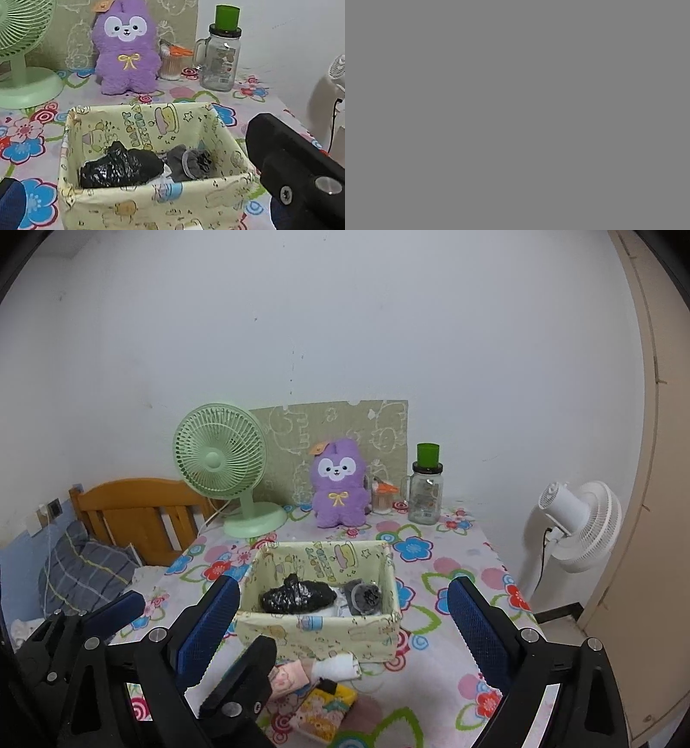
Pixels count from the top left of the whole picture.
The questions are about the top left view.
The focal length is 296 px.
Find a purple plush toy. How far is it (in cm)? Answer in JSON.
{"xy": [126, 44], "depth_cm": 60.2}
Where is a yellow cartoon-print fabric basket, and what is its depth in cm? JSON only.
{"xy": [153, 206], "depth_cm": 26.6}
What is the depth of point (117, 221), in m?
0.271
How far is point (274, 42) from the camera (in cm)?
77.5
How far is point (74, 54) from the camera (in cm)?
71.7
